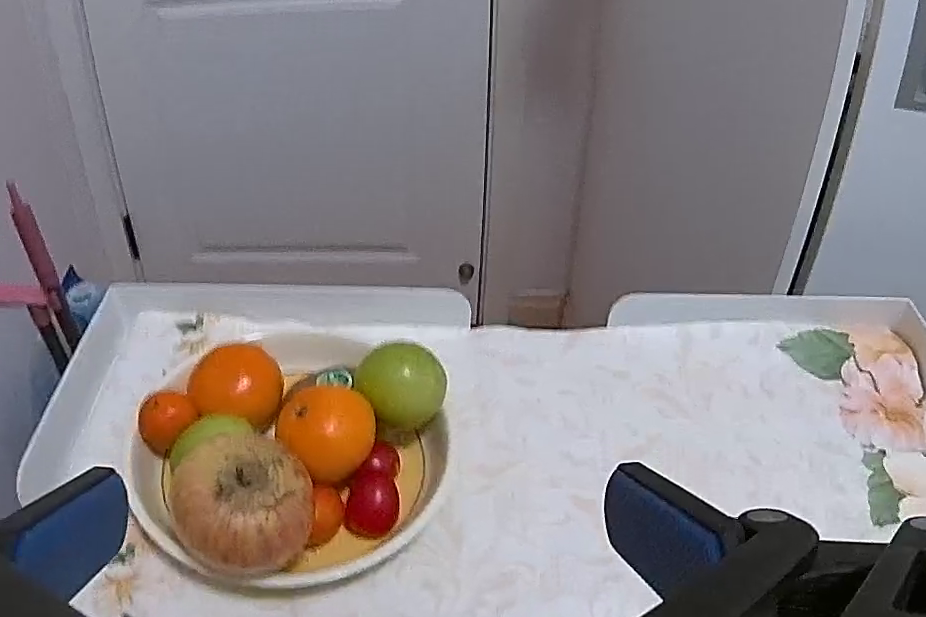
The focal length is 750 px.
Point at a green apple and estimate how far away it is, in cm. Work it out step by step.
Pixel: (399, 377)
Endpoints: (371, 351), (434, 415)
Size in the image = sqrt((434 - 371)^2 + (415 - 351)^2) = 90 px
Real size: about 5.2 cm
Depth = focal length * real size / size in the image = 750 * 5.2 / 90 = 43.3 cm
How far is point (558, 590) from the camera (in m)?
0.38
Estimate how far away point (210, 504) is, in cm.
33.2
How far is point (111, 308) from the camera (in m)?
0.54
